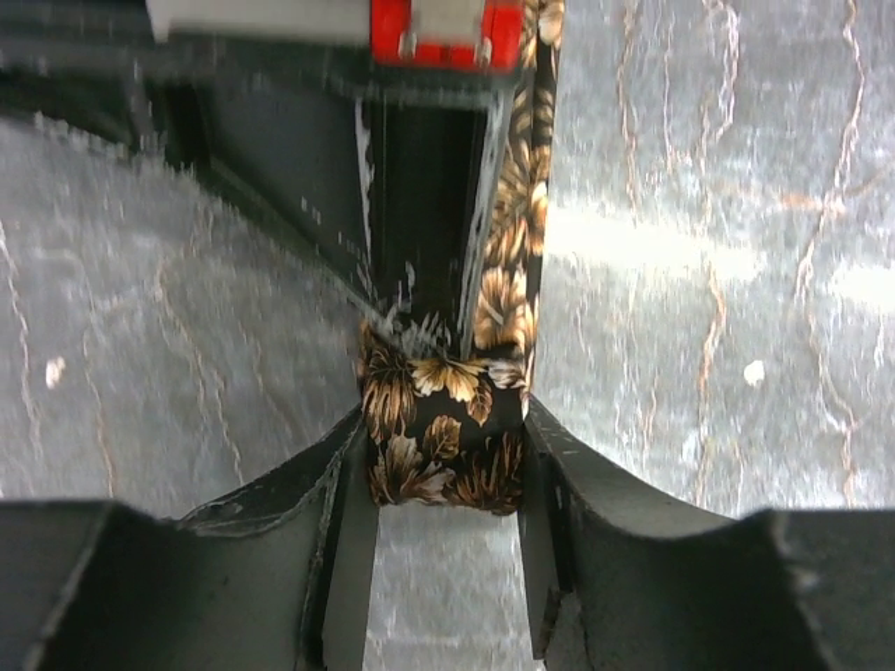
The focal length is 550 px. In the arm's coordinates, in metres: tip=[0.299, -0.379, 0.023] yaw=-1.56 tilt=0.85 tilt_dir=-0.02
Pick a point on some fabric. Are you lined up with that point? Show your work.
Fabric: pixel (445, 418)
Where the gripper would land if lowered vertically: (449, 406)
Error right in the picture ≈ -0.002 m
Error up in the picture ≈ 0.002 m
Picture right, in the arm's axes = (cos(yaw), sin(yaw)) = (cos(-1.56), sin(-1.56)) = (0.011, -1.000)
Picture up, in the arm's axes = (-sin(yaw), cos(yaw)) = (1.000, 0.011)
Move = error right · picture right + error up · picture up = -0.002 · (0.011, -1.000) + 0.002 · (1.000, 0.011) = (0.002, 0.002) m
Target = tip + move = (0.299, -0.379) + (0.002, 0.002) = (0.301, -0.377) m
Length of the move = √(0.002² + 0.002²) = 0.003 m
Lined up (within 0.02 m)? 0.003 < 0.02, so yes
